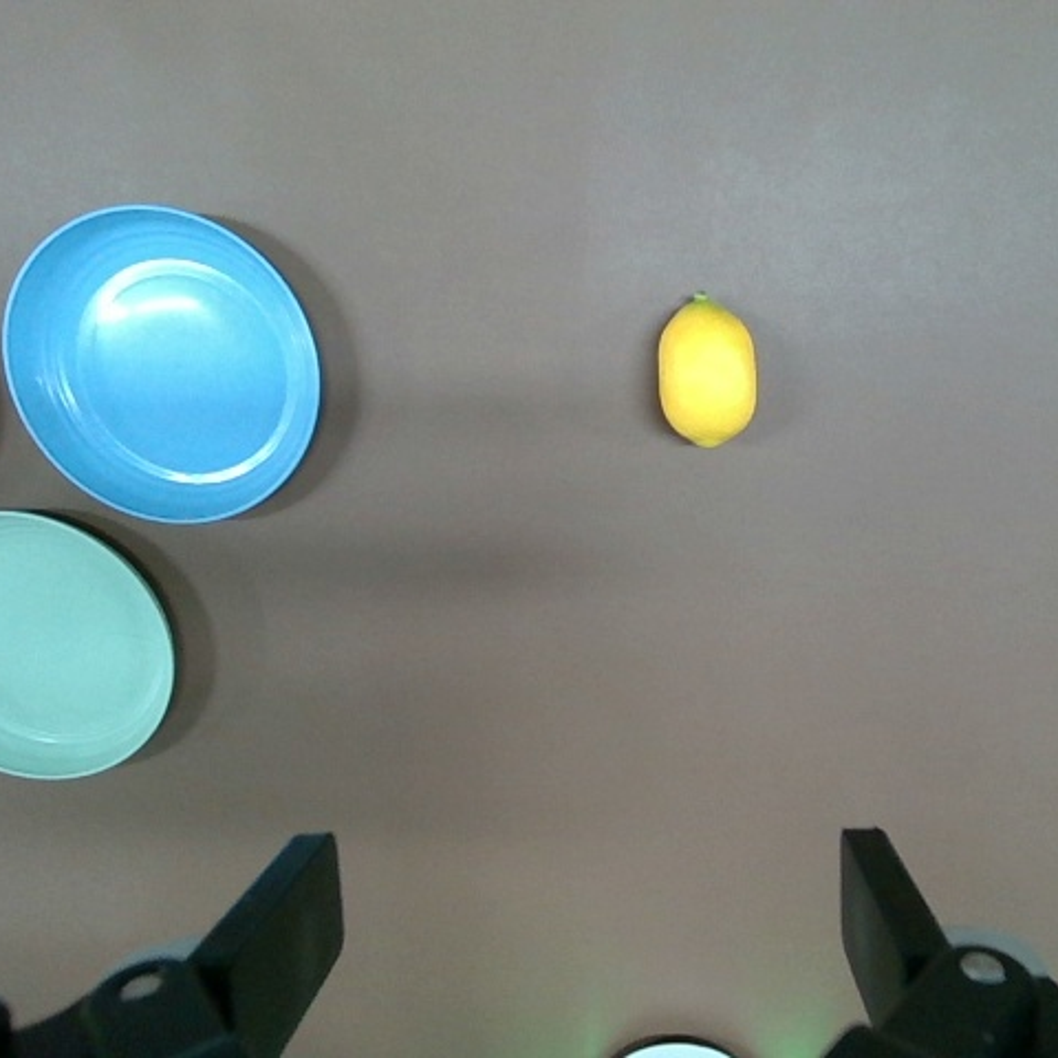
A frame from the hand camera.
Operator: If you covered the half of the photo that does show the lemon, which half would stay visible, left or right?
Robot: left
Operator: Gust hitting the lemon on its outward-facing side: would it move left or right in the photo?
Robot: left
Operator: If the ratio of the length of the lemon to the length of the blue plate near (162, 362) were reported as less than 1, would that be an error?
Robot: no
